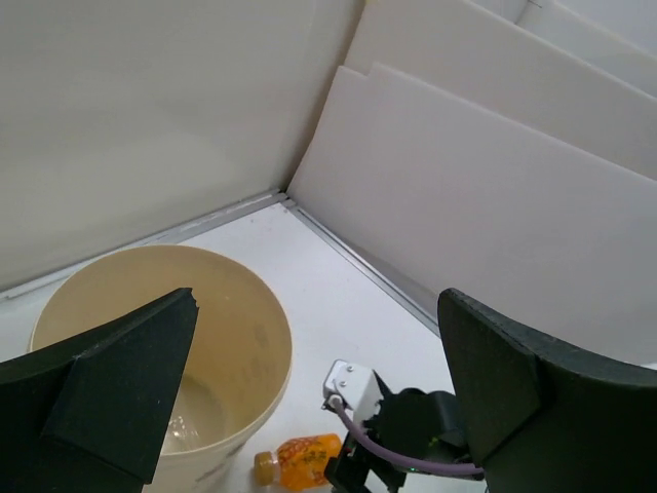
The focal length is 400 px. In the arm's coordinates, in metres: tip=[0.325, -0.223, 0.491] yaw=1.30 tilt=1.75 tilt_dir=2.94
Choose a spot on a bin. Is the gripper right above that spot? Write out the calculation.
Bin: at (262, 339)
Where the gripper would land: below the picture
Gap right in the picture ≈ 0.024 m
Gap up in the picture ≈ 0.191 m
Picture right, in the arm's axes = (cos(yaw), sin(yaw)) = (cos(1.30), sin(1.30)) = (0.267, 0.964)
Picture up, in the arm's axes = (-sin(yaw), cos(yaw)) = (-0.964, 0.267)
Move = gap right × picture right + gap up × picture up = 0.024 × (0.267, 0.964) + 0.191 × (-0.964, 0.267) = (-0.178, 0.074) m
Goal = tip + move = (0.325, -0.223) + (-0.178, 0.074) = (0.147, -0.149) m
Length of the move = √((-0.178)² + 0.074²) = 0.193 m
Lined up (within 0.02 m)? 0.193 ≥ 0.02, so no
